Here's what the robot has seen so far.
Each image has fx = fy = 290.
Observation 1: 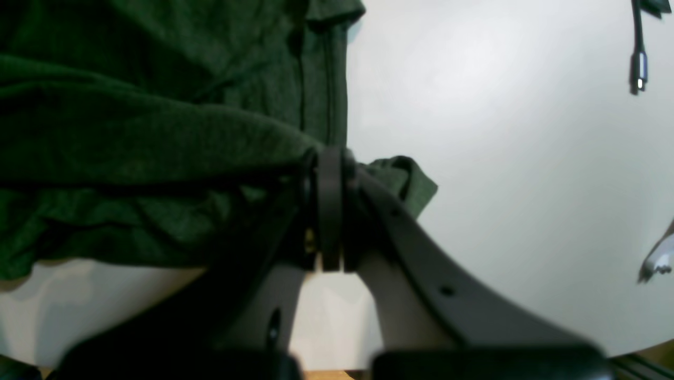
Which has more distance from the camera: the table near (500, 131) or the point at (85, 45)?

The more distant is the table near (500, 131).

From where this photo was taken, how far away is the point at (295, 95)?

Close to 17.3 centimetres.

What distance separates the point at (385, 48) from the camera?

Depth: 18.4 centimetres.

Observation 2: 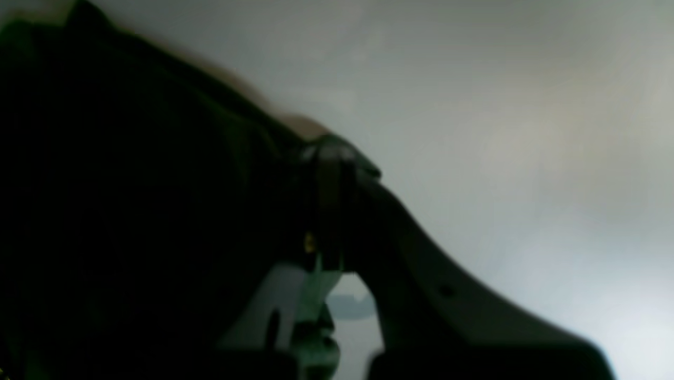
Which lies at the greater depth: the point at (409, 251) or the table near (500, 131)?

I'd go with the table near (500, 131).

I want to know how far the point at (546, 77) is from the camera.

About 14.2 centimetres from the camera.

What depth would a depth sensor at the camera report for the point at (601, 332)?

About 15.2 centimetres from the camera.

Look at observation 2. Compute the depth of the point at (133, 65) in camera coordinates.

14.5 centimetres from the camera.

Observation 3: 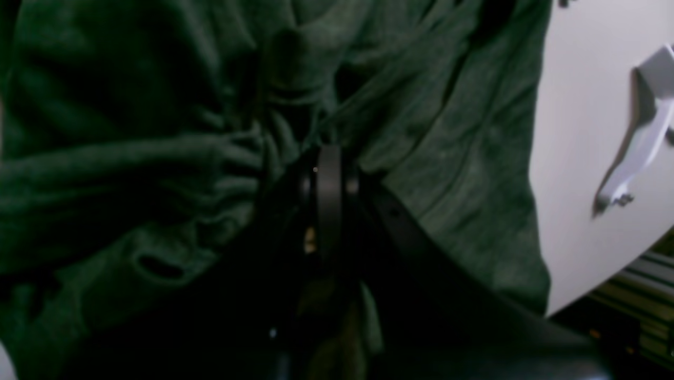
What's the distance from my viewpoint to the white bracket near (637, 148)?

Roughly 19.6 centimetres.

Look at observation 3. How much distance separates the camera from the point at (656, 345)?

Looks like 30.2 centimetres.

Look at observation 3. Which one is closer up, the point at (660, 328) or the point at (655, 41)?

The point at (655, 41) is closer to the camera.

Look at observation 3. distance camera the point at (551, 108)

The point at (551, 108) sits about 16.8 centimetres away.

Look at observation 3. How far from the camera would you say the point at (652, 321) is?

I'd estimate 30.6 centimetres.

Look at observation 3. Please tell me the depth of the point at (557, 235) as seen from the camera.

The point at (557, 235) sits about 18.7 centimetres away.

